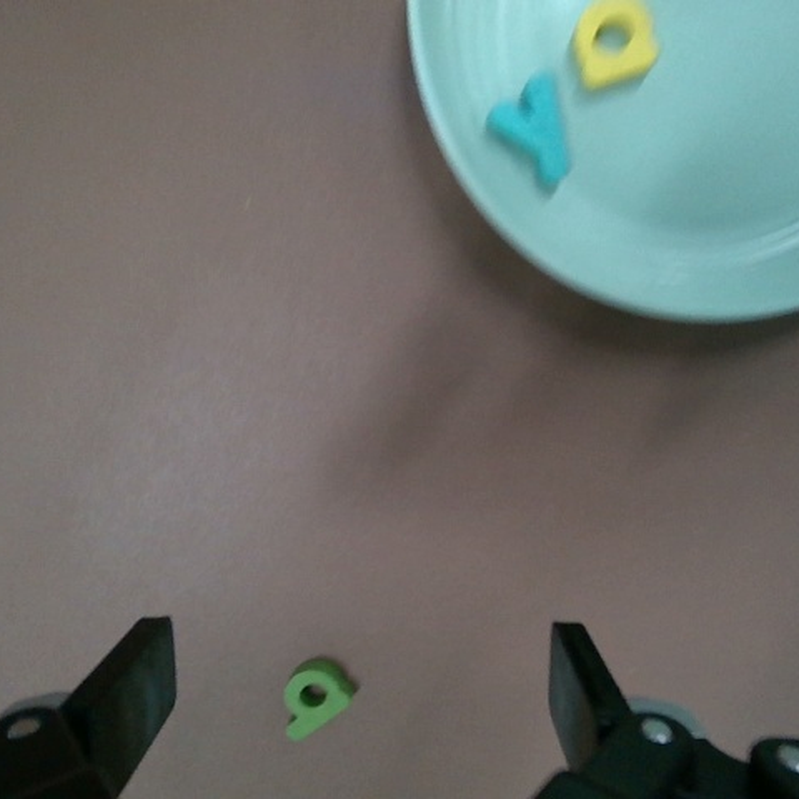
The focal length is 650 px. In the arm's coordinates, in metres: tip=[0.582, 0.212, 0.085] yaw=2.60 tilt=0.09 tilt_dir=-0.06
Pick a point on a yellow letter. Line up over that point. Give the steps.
Yellow letter: at (615, 40)
Going straight down, the gripper lands at: (398, 518)
Offset right in the picture ≈ 0.076 m
Offset up in the picture ≈ 0.168 m
Picture right, in the arm's axes = (cos(yaw), sin(yaw)) = (cos(2.60), sin(2.60)) = (-0.857, 0.516)
Picture up, in the arm's axes = (-sin(yaw), cos(yaw)) = (-0.516, -0.857)
Move = offset right × picture right + offset up × picture up = 0.076 × (-0.857, 0.516) + 0.168 × (-0.516, -0.857) = (-0.152, -0.105) m
Goal = tip + move = (0.582, 0.212) + (-0.152, -0.105) = (0.430, 0.107) m
Length of the move = √((-0.152)² + (-0.105)²) = 0.185 m
Lined up already (within 0.02 m)? 0.185 ≥ 0.02, so no
